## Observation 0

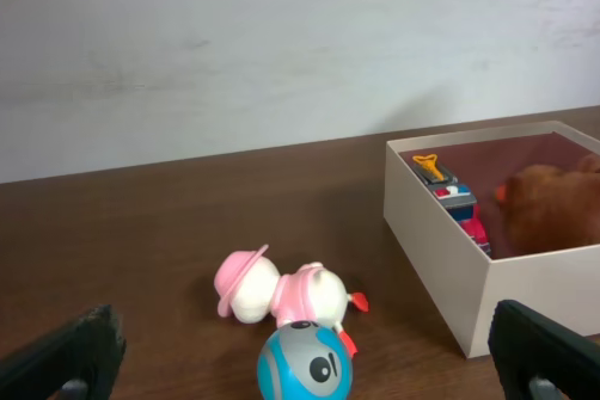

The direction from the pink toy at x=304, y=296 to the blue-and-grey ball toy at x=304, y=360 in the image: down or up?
Down.
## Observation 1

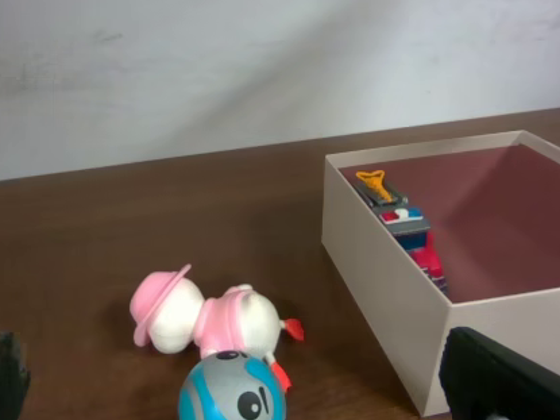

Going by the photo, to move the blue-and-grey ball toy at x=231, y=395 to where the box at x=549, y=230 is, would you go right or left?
Right.
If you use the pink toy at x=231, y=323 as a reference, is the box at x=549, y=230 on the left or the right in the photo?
Right.
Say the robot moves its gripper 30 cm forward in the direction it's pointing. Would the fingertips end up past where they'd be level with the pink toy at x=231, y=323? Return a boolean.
True
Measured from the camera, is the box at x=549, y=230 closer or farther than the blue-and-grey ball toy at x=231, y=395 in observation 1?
Farther.
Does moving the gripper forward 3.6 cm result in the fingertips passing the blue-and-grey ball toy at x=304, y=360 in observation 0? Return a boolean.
False
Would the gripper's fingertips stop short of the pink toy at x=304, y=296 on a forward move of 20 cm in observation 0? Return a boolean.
False
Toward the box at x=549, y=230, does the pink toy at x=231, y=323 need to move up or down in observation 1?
Up.
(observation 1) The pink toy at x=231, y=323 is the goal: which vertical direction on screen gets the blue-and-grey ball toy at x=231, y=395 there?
Up.
